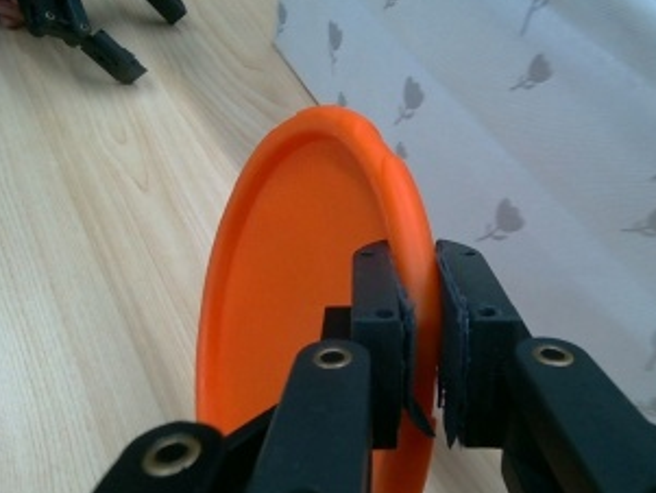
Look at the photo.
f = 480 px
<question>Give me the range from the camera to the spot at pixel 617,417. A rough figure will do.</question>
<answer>Around 5 cm.</answer>
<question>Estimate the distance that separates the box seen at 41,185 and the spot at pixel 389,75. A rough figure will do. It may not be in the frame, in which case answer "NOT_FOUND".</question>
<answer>NOT_FOUND</answer>
